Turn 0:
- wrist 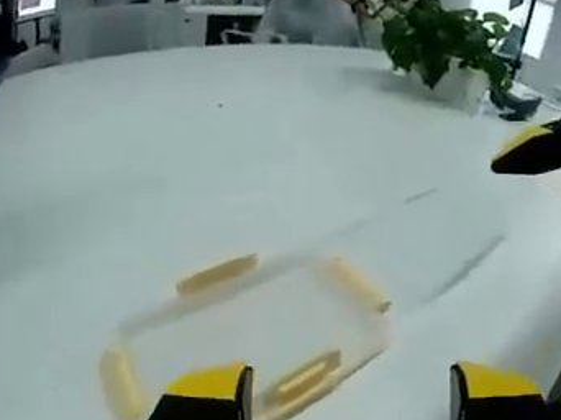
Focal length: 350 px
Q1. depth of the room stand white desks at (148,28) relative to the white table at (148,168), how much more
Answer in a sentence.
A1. It's 0.576 m deeper.

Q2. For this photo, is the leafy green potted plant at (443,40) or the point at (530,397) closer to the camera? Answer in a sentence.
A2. The point at (530,397) is in front.

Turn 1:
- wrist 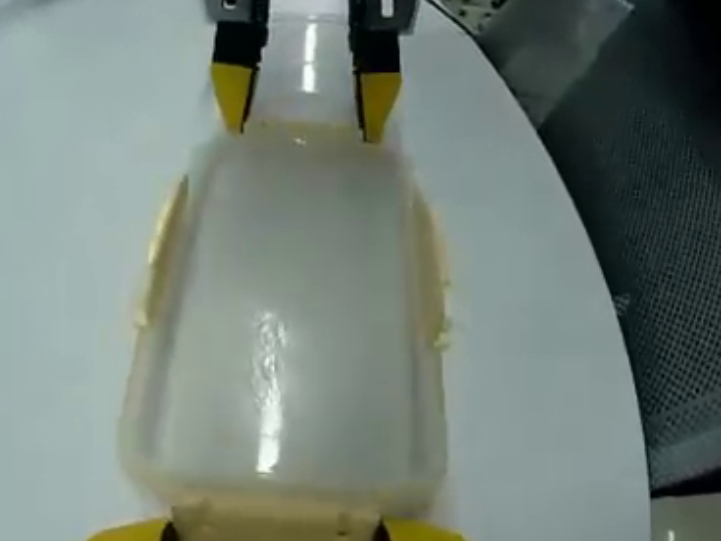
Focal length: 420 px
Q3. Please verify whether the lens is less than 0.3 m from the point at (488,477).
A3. Yes.

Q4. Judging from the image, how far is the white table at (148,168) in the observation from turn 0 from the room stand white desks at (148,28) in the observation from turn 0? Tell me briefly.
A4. approx 0.834 m

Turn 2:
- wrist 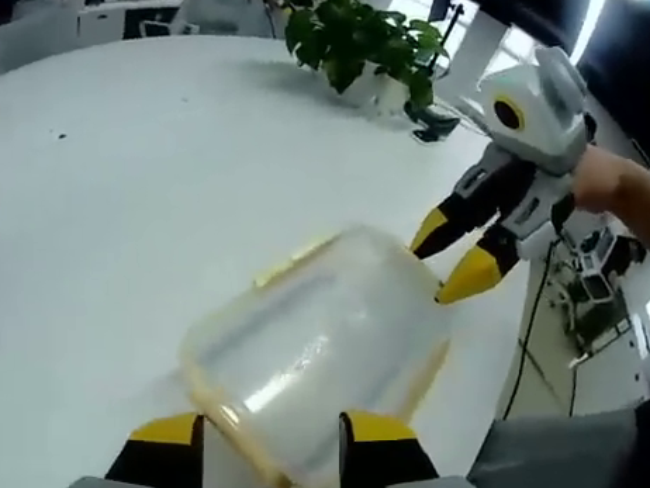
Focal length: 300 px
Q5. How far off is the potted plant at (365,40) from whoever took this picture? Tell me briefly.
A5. Around 0.492 m.

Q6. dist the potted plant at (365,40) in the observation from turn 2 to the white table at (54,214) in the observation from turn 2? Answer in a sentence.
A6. That's roughly 0.586 m.

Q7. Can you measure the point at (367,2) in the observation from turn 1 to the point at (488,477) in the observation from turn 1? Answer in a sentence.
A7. It comes to 0.203 m.

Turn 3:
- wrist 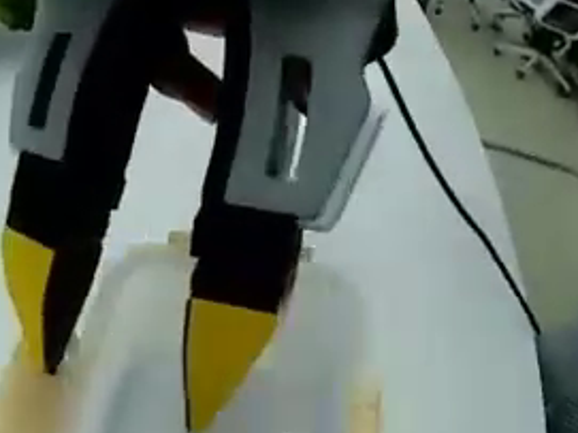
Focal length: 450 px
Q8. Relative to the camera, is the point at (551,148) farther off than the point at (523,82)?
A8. No.

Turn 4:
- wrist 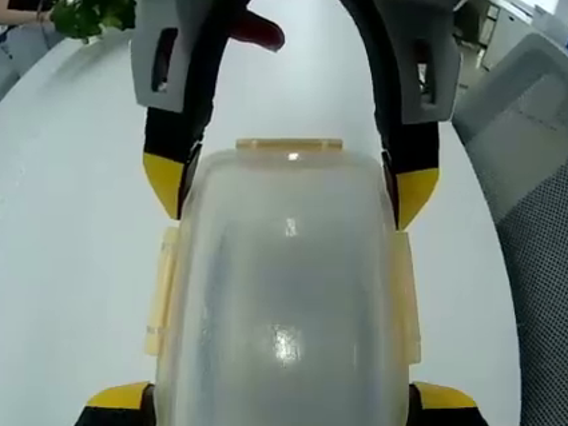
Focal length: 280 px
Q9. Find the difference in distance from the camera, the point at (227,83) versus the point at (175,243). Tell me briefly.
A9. by 0.185 m

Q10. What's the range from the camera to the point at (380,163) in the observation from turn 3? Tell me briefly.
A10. 0.368 m, roughly.

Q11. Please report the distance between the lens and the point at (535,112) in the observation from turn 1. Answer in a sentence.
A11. I'd say 0.338 m.

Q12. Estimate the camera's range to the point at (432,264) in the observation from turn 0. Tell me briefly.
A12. Somewhere near 0.295 m.

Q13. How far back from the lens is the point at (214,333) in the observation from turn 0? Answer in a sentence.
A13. Its depth is about 0.225 m.

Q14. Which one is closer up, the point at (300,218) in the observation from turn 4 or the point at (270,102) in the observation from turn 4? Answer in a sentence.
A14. The nearer one is the point at (300,218) in the observation from turn 4.

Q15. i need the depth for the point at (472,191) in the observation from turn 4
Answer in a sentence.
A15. It's 0.229 m away.

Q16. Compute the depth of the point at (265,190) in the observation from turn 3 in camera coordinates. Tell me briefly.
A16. Roughly 0.099 m from the viewpoint.

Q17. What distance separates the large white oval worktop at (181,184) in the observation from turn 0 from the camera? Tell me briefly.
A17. Depth: 0.372 m.

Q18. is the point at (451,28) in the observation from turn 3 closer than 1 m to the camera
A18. No.

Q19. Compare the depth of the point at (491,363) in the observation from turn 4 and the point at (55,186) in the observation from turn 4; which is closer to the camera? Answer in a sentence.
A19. That would be the point at (491,363) in the observation from turn 4.

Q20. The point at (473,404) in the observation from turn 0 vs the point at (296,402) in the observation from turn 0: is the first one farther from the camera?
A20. No.

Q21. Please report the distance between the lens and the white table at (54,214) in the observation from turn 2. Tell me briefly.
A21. Roughly 0.192 m.

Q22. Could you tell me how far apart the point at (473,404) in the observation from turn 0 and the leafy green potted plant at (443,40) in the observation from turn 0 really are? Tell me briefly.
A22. About 0.830 m, straight-line.

